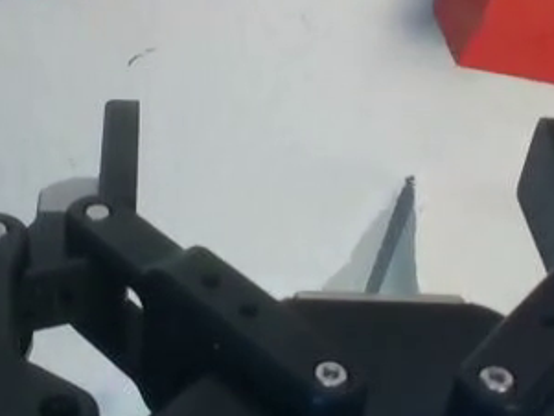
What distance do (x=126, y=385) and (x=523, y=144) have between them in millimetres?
267

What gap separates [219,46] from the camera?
20.48 inches

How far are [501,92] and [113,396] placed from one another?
288mm

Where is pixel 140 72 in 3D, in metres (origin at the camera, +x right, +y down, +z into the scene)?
(-0.063, -0.063, 0.524)

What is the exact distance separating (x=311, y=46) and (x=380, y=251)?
0.14m

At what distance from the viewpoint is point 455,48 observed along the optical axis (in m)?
0.49

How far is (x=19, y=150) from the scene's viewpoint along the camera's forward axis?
0.54m

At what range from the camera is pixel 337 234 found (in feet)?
1.97

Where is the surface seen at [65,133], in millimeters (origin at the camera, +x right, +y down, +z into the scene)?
(-102, -36, 541)

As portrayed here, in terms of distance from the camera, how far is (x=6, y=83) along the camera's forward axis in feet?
1.70

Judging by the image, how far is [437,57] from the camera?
53.8 cm

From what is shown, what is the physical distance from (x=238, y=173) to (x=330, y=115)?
0.182 ft

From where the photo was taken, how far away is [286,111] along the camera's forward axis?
0.55 metres

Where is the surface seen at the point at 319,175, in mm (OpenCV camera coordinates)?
(21, -16, 574)

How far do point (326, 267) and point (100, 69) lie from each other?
0.17 metres

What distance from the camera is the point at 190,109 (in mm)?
539

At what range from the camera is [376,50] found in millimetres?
532
